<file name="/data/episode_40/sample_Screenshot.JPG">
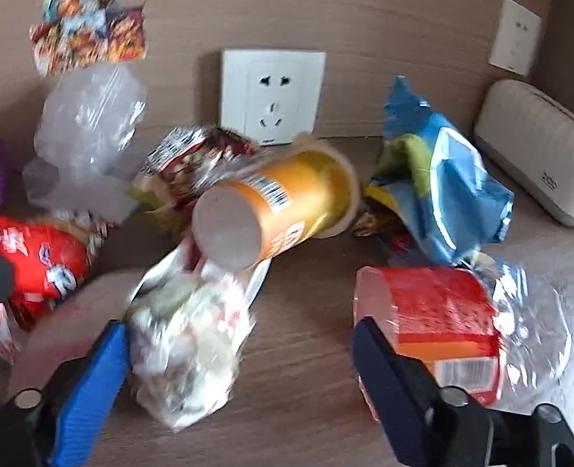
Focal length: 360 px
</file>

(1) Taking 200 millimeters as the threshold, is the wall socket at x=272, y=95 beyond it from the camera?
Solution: Yep
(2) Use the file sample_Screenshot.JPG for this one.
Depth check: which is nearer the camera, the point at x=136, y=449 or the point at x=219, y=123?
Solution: The point at x=136, y=449
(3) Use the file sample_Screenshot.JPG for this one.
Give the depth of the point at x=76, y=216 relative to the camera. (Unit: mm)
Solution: 182 millimeters
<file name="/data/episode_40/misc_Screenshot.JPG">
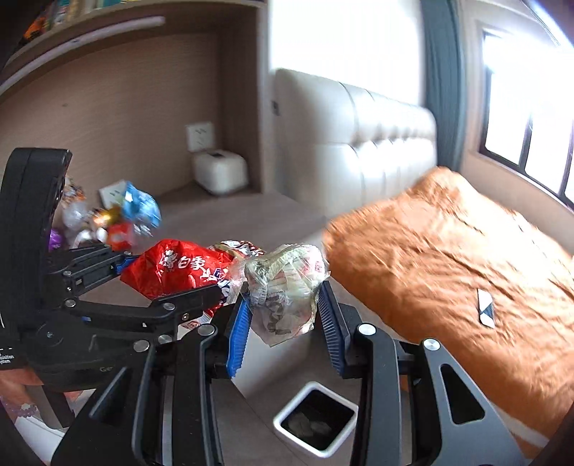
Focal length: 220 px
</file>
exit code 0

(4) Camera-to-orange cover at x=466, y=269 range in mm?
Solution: 675 millimeters
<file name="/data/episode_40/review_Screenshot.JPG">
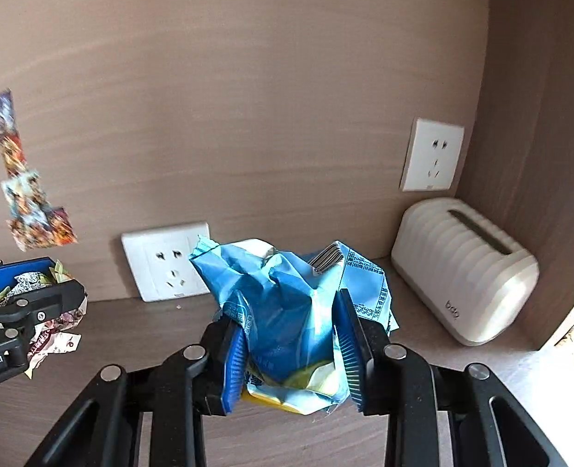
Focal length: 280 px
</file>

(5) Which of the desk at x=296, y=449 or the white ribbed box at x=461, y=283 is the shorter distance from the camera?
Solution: The desk
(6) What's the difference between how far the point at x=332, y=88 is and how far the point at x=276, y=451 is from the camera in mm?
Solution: 59 millimeters
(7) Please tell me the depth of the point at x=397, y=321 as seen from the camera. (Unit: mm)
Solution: 273 millimeters
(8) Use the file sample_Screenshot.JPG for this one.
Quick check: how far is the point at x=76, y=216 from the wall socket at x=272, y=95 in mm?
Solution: 175 millimeters
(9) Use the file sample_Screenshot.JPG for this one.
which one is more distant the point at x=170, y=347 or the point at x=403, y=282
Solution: The point at x=403, y=282
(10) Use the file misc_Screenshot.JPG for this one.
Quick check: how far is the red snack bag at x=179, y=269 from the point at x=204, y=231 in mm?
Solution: 294 millimeters
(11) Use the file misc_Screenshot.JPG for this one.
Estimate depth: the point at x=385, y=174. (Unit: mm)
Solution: 956 millimeters
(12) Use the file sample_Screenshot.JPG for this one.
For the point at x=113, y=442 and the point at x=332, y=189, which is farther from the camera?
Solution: The point at x=332, y=189
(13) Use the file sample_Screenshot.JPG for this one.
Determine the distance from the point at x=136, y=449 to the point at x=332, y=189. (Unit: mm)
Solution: 156 millimeters
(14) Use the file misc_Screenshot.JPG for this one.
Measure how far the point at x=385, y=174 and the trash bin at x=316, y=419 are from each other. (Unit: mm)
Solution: 1121 millimeters
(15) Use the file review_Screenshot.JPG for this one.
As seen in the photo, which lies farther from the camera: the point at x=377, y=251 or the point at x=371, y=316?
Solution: The point at x=377, y=251
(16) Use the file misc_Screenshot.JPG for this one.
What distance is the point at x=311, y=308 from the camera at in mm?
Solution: 107 millimeters
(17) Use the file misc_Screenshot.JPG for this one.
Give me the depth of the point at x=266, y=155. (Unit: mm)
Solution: 513 millimeters
